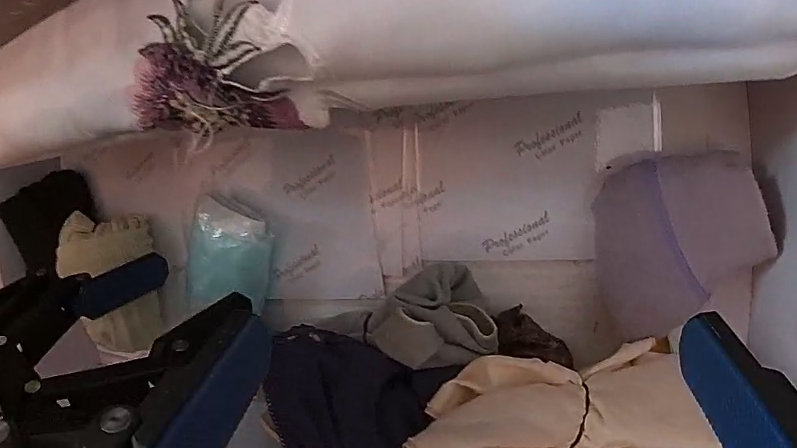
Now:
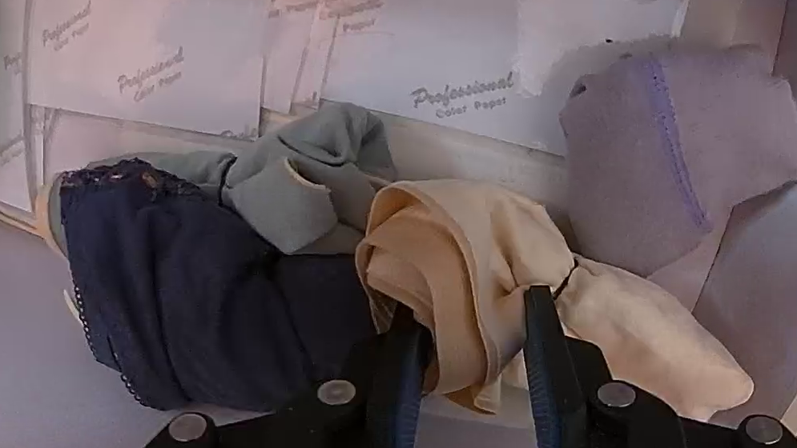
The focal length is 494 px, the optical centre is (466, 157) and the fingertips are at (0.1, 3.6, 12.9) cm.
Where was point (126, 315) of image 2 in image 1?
[315, 426]
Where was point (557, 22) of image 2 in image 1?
[567, 167]
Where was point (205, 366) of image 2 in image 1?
out of view
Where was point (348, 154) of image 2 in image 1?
[442, 298]
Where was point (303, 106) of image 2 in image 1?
[411, 268]
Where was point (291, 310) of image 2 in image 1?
[422, 405]
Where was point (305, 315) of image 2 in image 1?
[427, 413]
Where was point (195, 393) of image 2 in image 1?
out of view
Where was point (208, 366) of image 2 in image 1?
out of view
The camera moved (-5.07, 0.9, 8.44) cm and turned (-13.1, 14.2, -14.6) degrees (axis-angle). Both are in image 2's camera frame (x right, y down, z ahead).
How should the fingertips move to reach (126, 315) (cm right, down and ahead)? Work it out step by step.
In image 1: (315, 426)
Lens distortion: too large to triangulate
Depth ~ 13.4 cm
Right of the camera ~ -11.7 cm
Down from the camera ~ 5.5 cm
Offset = (right, down, depth) - fingertips = (-11.7, 5.5, 13.4) - (0.1, 3.6, 12.9) = (-11.8, 1.9, 0.5) cm
Is that point where the fingertips would close? no
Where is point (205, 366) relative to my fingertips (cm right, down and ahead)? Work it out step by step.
In image 1: out of view, so can't triangulate
Depth ~ 14.5 cm
Right of the camera ~ -9.2 cm
Down from the camera ~ 7.4 cm
Offset = (right, down, depth) - fingertips = (-9.2, 7.4, 14.5) - (0.1, 3.6, 12.9) = (-9.3, 3.8, 1.6) cm
Is that point where the fingertips would close? no
